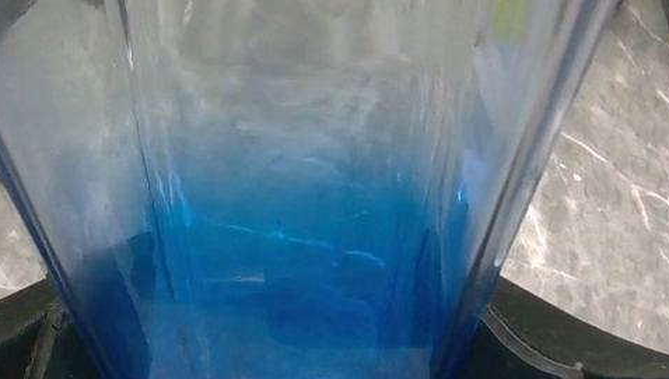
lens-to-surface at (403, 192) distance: 7 centimeters
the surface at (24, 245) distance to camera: 30 centimeters
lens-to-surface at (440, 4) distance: 6 centimeters
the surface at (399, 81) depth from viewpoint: 6 centimeters
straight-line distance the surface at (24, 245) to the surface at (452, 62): 29 centimeters
